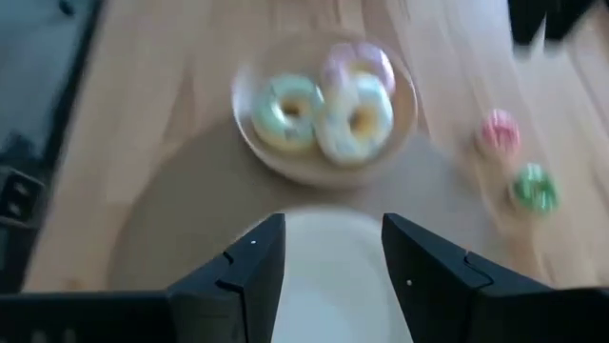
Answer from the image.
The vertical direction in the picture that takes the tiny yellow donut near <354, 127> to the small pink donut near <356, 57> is up.
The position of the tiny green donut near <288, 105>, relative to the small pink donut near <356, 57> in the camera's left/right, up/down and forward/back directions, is 8 centimetres to the left, 6 centimetres down and 3 centimetres back.
